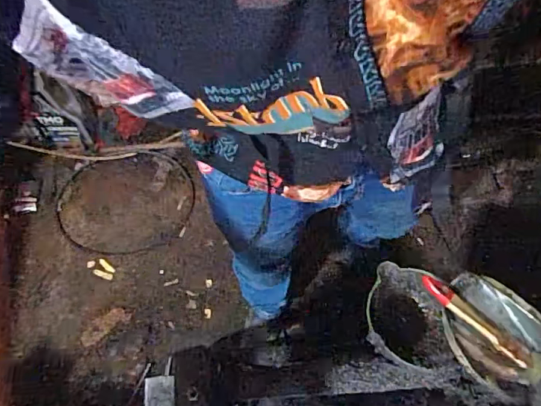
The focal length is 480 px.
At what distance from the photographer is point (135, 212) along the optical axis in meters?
1.460

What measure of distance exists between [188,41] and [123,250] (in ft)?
4.020

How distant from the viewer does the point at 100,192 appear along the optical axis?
1488 millimetres

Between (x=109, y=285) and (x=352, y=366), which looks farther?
(x=109, y=285)

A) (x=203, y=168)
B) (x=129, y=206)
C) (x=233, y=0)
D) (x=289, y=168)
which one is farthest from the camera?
(x=129, y=206)

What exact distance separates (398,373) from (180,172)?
39.87 inches

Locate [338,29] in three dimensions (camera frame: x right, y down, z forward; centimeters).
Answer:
(4.0, -10.1, 27.5)

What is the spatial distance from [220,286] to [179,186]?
0.344 metres

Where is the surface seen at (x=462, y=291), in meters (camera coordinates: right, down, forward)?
(0.238, 0.110, 0.594)

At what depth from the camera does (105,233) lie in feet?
4.709

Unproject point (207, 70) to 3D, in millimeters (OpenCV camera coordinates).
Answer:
(-40, -85, 303)

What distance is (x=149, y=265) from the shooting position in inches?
54.81

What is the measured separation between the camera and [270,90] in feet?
1.046

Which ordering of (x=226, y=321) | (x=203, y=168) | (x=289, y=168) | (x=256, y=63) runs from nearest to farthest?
(x=256, y=63) < (x=289, y=168) < (x=203, y=168) < (x=226, y=321)

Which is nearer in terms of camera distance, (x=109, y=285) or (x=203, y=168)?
(x=203, y=168)

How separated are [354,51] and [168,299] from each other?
115.7 centimetres

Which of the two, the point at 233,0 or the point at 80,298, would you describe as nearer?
the point at 233,0

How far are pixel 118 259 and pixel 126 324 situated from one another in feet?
0.652

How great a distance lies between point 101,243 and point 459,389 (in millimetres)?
1116

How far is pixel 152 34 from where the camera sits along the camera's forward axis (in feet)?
0.912

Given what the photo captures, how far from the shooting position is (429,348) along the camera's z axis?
61.6 cm

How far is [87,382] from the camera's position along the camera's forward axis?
4.083 feet

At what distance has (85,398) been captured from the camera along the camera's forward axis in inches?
48.63
